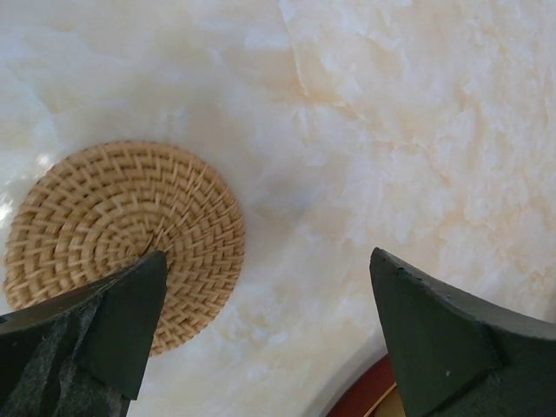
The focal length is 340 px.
Judging by the photo, is the red tray located at (365,395) more to the left or more to the right than the woven coaster located at (122,234)? right
To reach the woven coaster located at (122,234), which vertical direction in the picture must the red tray located at (365,395) travel? up
The red tray located at (365,395) doesn't move, so does the woven coaster located at (122,234) have to travel farther from the camera or closer to the camera to get to it? farther
